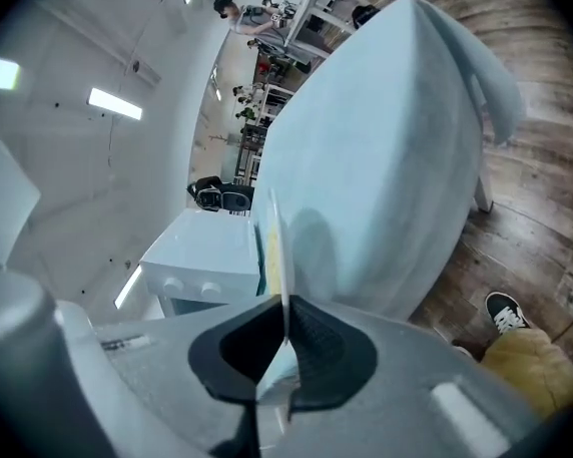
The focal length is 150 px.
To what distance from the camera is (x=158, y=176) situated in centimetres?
294.4

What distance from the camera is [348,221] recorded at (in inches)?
4.11

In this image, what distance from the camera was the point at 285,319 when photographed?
9.8 centimetres

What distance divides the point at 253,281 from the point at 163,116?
446.4cm

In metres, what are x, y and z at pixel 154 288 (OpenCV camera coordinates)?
(-0.275, 0.128, 0.250)

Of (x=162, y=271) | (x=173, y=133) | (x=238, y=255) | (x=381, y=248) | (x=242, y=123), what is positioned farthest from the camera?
(x=242, y=123)

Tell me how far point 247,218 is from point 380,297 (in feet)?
1.582

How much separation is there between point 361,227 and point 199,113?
450.1cm

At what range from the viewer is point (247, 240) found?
396 mm

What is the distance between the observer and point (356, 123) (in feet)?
0.328

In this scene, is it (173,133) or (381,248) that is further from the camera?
(173,133)

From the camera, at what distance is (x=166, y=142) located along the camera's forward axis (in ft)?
8.942

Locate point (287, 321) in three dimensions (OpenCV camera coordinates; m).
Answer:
(0.000, 0.065, 0.098)

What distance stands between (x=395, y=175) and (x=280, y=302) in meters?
0.107

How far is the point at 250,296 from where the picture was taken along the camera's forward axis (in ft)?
1.034

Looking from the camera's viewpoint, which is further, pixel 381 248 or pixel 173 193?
pixel 173 193

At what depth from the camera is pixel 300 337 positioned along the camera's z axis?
0.292 ft

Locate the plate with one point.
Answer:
(279,247)
